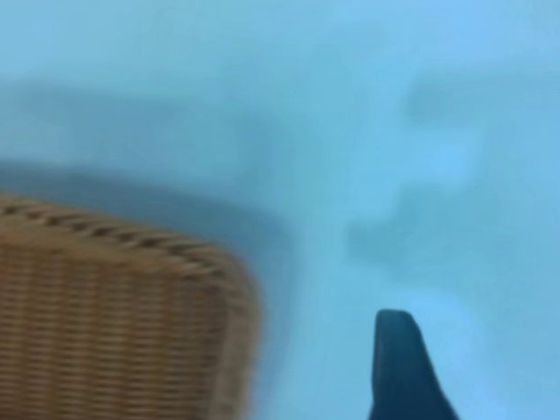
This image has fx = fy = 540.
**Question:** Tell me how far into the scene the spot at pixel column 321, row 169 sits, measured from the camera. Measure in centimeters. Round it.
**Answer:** 32 cm.

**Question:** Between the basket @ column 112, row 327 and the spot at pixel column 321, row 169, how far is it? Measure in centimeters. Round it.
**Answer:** 16 cm.

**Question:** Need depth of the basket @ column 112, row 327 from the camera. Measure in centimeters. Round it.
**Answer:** 34 cm.

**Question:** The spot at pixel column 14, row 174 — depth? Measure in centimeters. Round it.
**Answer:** 35 cm.

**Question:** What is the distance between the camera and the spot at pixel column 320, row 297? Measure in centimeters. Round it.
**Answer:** 33 cm.

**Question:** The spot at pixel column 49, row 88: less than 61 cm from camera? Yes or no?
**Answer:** Yes.

